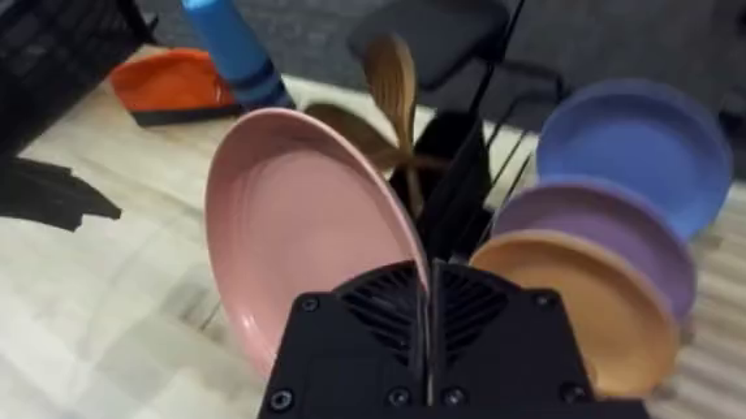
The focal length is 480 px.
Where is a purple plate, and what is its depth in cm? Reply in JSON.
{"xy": [612, 234], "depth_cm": 40.0}
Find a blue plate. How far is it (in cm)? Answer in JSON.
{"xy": [639, 143], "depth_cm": 45.2}
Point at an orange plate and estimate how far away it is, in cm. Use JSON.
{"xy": [599, 306], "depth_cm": 38.5}
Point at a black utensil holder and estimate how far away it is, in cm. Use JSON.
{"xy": [455, 169], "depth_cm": 45.8}
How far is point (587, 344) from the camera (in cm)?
41.2
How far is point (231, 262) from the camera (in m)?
0.260
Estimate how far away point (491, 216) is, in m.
0.535
